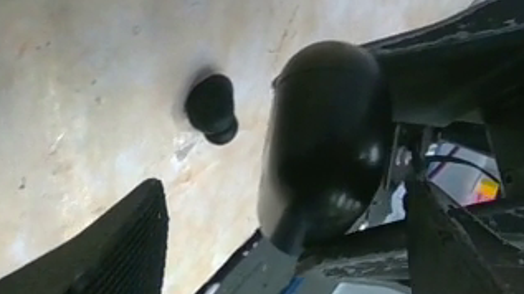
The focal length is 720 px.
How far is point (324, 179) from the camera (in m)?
0.135
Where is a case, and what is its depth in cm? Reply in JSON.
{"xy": [326, 136], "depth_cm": 13.4}
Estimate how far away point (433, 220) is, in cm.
12.1
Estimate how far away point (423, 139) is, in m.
0.502
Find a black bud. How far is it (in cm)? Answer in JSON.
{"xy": [212, 108], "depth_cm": 23.7}
